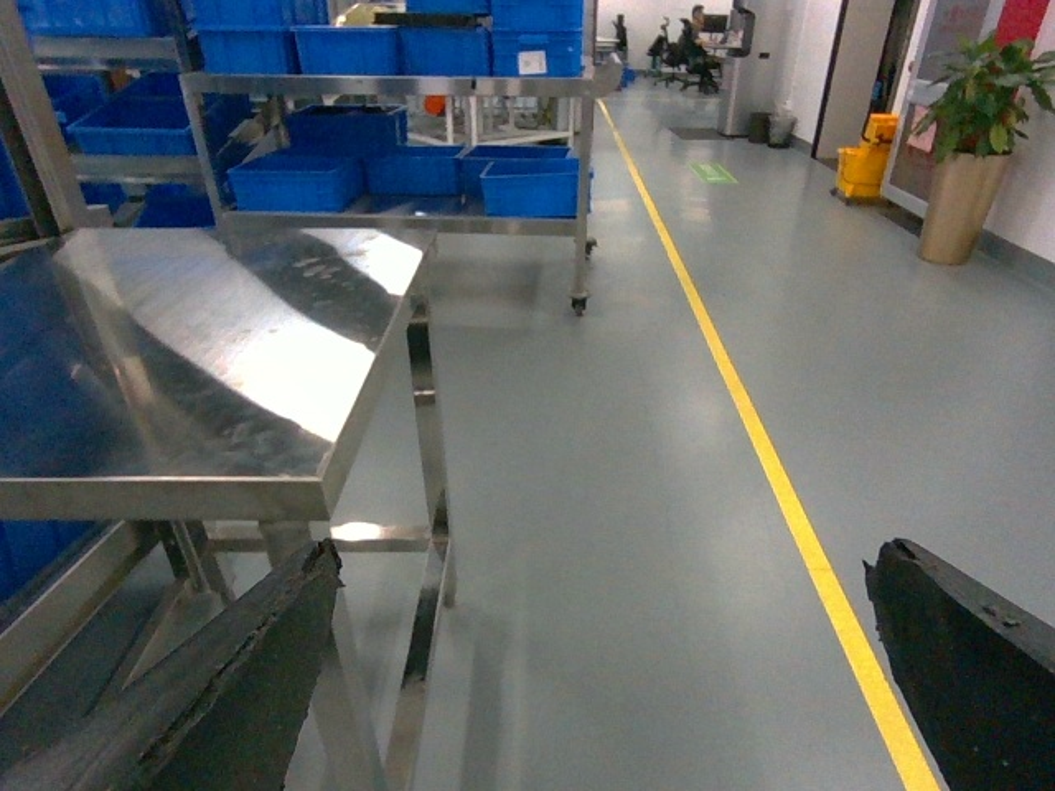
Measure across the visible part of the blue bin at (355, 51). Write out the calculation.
True size ≈ 34.9 cm
Edges: (299, 51), (398, 51)
Size in pixels = 398 − 299 = 99 px
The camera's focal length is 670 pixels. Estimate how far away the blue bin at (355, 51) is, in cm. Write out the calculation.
Depth = focal length × true size / size in pixels = 670 × 34.9 / 99 = 236.2 cm
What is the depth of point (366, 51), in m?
2.372
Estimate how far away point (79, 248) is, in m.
0.925
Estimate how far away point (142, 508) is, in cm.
47.5
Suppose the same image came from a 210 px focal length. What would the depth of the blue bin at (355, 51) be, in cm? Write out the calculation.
Depth = focal length × true size / size in pixels = 210 × 34.9 / 99 = 74.0 cm
